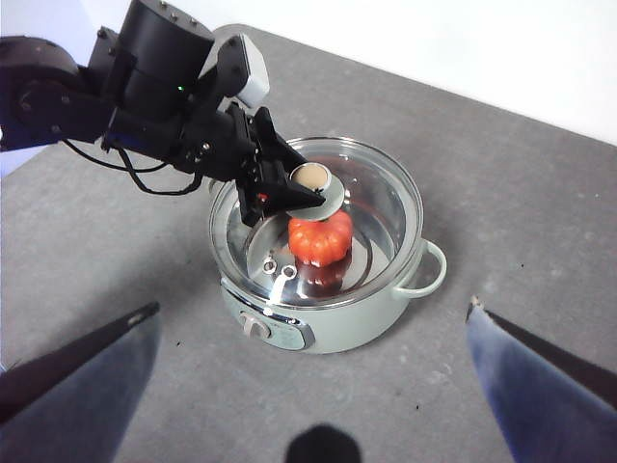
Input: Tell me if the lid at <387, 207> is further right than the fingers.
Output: yes
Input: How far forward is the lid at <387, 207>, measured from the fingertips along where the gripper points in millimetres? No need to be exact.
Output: ~391mm
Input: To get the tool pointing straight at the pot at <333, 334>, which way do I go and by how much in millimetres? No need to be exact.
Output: right 19mm, down 198mm
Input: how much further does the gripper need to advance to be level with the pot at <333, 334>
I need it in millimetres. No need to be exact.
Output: ~275mm
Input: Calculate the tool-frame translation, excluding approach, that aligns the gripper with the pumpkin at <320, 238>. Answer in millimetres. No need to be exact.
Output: right 6mm, down 119mm
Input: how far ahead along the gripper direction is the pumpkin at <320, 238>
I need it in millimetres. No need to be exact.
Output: ~349mm
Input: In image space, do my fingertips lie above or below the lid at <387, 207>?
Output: below
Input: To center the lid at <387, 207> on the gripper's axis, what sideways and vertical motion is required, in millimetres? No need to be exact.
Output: right 88mm, down 95mm
